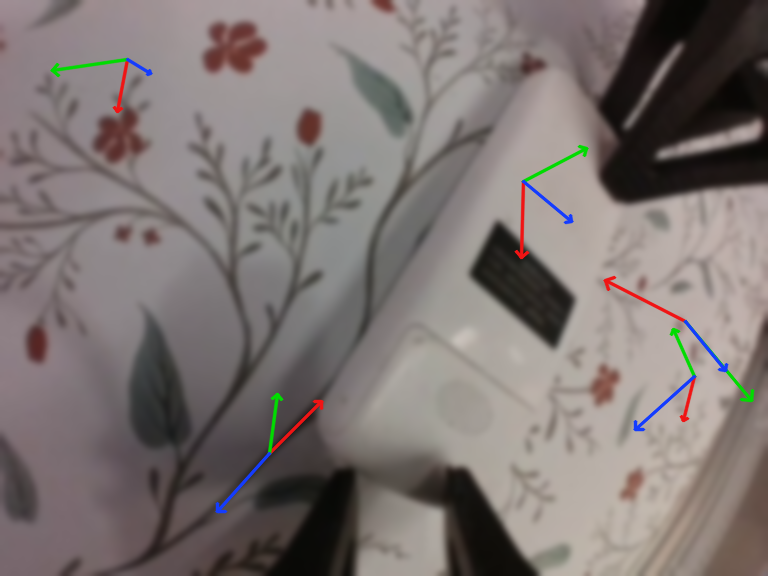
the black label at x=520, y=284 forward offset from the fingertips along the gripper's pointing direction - 1.3 in
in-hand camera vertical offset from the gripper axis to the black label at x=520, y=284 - Up 1.5 in
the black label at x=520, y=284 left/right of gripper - Right
